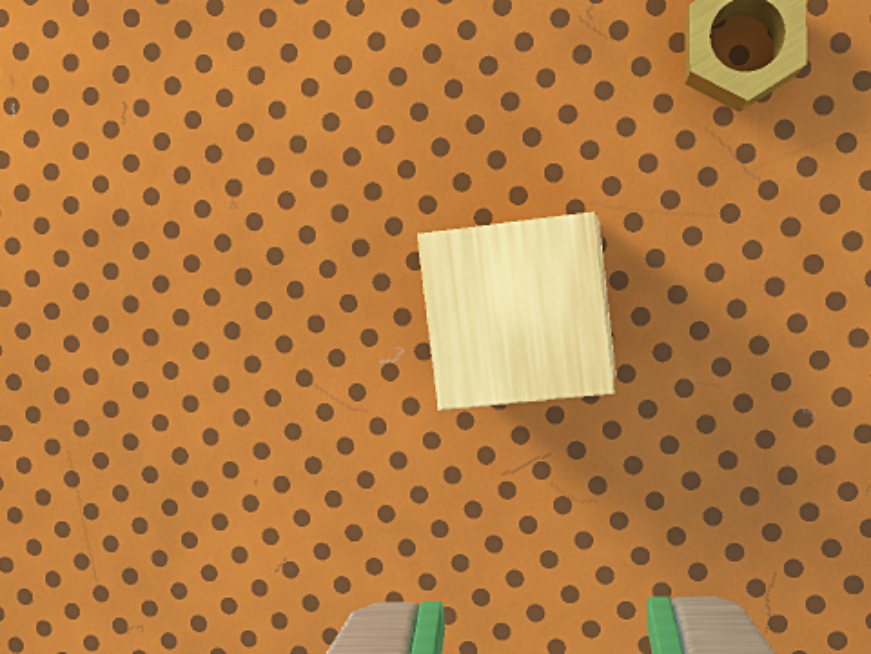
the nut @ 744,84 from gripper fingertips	13.9 centimetres.
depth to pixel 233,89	21.3 centimetres.
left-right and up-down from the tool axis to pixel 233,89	Left 8.0 centimetres, up 3.8 centimetres.
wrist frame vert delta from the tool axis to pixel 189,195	Up 1.2 centimetres.
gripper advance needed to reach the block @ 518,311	9.0 centimetres.
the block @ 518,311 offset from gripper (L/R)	Left 0.4 centimetres.
